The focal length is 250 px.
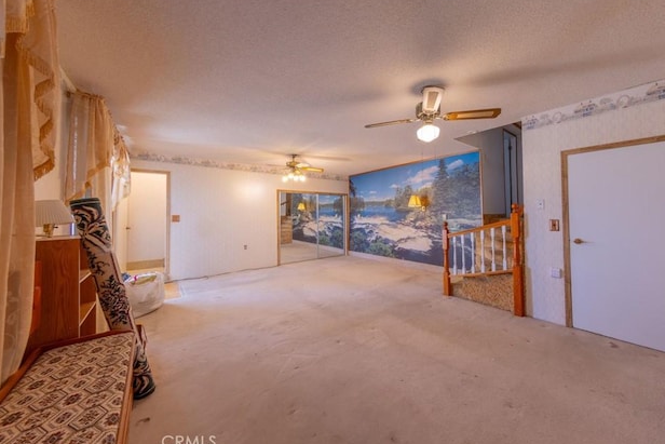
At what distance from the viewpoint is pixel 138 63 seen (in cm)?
191

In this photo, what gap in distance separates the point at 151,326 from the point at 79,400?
2.10 meters

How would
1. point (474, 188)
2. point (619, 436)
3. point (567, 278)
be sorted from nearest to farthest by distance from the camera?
point (619, 436)
point (567, 278)
point (474, 188)

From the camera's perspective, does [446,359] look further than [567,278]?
No

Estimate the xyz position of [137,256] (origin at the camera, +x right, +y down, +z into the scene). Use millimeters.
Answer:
(-4421, 781, 5796)

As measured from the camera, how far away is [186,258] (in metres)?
4.93

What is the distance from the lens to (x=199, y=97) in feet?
7.99

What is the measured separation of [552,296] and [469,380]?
1796mm

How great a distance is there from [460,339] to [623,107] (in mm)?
2744

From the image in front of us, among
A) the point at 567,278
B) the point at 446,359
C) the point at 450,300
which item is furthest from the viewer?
the point at 450,300

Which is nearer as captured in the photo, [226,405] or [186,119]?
[226,405]

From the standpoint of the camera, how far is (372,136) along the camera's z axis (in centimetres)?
372

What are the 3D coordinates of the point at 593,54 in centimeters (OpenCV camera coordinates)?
(192, -123, 180)

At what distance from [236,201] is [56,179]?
3.43m

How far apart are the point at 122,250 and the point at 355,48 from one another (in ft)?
18.5

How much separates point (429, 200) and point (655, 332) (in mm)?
3540

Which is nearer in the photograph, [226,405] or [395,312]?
[226,405]

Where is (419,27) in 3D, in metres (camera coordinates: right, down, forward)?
(0.54, -1.19, 1.52)

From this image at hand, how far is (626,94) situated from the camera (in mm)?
2333

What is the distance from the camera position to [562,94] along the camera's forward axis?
95.2 inches

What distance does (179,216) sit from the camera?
15.9 ft

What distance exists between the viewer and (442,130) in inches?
139

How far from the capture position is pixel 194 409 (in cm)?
165
